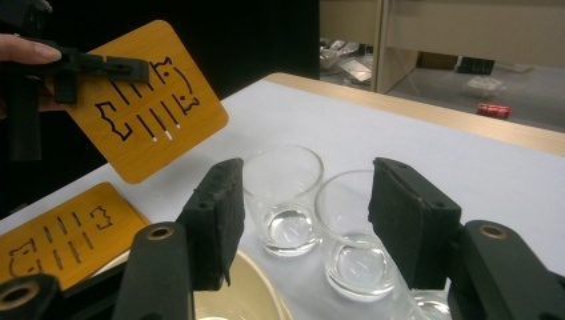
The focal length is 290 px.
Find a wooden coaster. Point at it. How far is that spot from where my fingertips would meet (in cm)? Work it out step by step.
Where the fingertips would meet: pixel (305, 177), depth ~ 11.2 cm
Wooden coaster: pixel (144, 122), depth ~ 32.1 cm
Ahead = object depth - fingertip depth = 32.1 - 11.2 = 20.9 cm
Right of the fingertips ~ -16.2 cm
Down from the fingertips ~ -5.0 cm
Straight-line distance = sqrt(ahead**2 + right**2 + down**2) = sqrt(20.9**2 + (-16.2)**2 + (-5.0)**2) = 26.9 cm
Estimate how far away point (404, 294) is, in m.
0.162
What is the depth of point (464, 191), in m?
0.314
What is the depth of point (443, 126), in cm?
44.8
